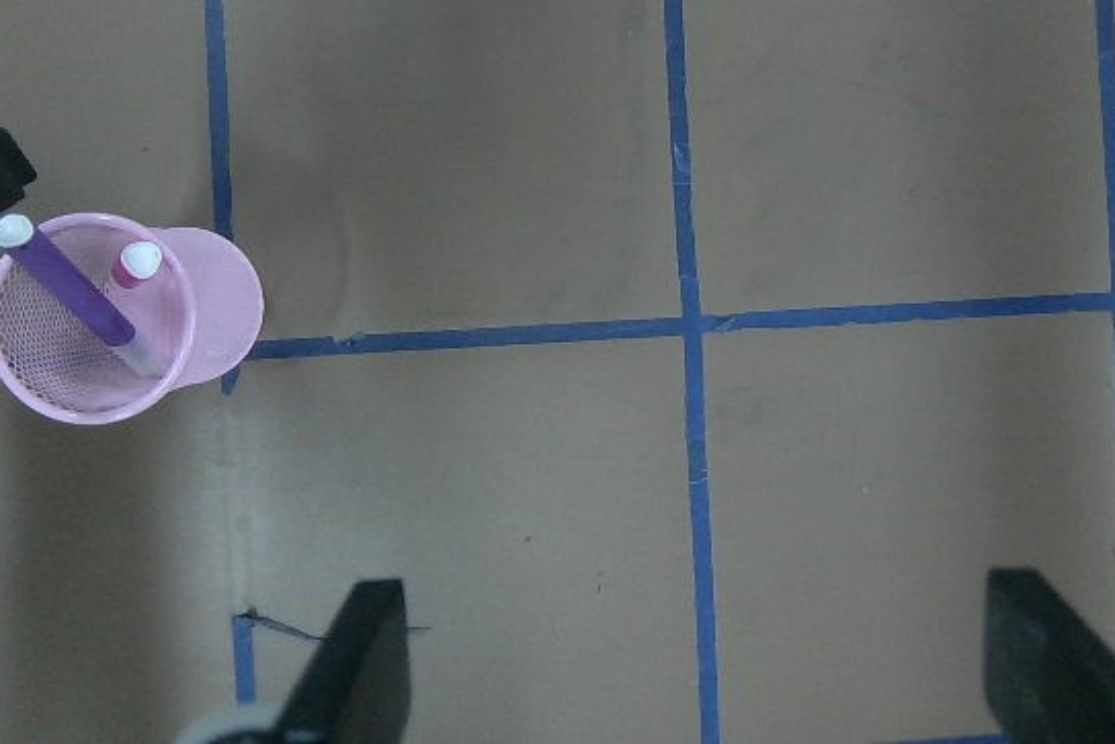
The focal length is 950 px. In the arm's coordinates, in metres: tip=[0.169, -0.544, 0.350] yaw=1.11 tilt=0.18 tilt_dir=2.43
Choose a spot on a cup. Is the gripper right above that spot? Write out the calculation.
Cup: pixel (83, 355)
Spot straight below the gripper: (616, 398)
Error right in the image ≈ -0.249 m
Error up in the image ≈ 0.032 m
Image right, in the arm's axes = (cos(yaw), sin(yaw)) = (cos(1.11), sin(1.11)) = (0.445, 0.896)
Image up, in the arm's axes = (-sin(yaw), cos(yaw)) = (-0.896, 0.445)
Move = error right × image right + error up × image up = -0.249 × (0.445, 0.896) + 0.032 × (-0.896, 0.445) = (-0.139, -0.209) m
Goal = tip + move = (0.169, -0.544) + (-0.139, -0.209) = (0.030, -0.753) m
Length of the move = √((-0.139)² + (-0.209)²) = 0.251 m
Lined up (within 0.02 m)? 0.251 ≥ 0.02, so no
